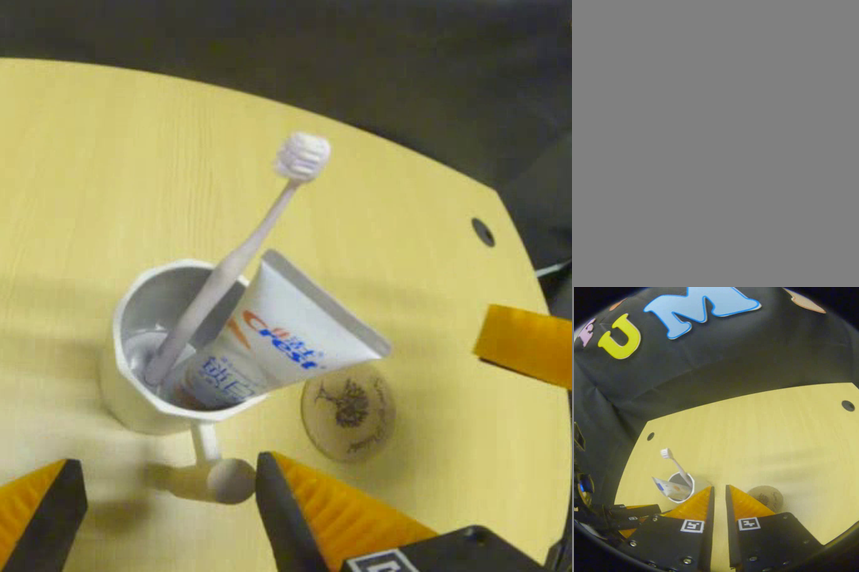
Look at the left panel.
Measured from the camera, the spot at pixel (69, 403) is 21.8 cm away.
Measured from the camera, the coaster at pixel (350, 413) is 31.8 cm away.
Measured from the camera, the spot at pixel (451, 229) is 52.9 cm away.
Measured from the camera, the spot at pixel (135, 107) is 36.4 cm away.
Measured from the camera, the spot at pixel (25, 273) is 23.9 cm away.
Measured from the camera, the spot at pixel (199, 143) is 37.8 cm away.
